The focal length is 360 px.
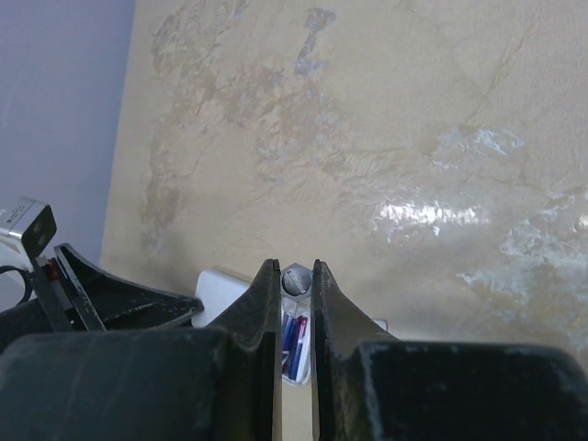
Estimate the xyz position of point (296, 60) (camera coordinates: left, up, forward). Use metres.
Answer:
(0.004, 0.136, 0.295)

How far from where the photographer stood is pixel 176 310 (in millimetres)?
297

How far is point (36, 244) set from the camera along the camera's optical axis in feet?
0.99

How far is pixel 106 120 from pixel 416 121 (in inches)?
18.12

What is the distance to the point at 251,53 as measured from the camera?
0.33m

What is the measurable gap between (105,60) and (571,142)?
1.845 feet

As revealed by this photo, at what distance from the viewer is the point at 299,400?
259mm

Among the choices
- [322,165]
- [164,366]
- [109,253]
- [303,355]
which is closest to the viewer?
[164,366]

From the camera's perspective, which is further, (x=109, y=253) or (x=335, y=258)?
(x=109, y=253)

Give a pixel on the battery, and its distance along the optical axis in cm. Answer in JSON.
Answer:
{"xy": [294, 280], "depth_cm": 13.5}

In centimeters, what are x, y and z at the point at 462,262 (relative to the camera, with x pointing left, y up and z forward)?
(-8.9, -2.0, 19.9)

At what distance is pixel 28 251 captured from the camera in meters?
0.29

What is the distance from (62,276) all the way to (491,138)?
1.034 ft

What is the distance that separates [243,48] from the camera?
34.2cm

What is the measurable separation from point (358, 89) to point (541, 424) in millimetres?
252

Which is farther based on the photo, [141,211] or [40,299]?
[141,211]

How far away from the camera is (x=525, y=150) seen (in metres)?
0.18

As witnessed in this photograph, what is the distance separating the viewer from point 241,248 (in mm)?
316
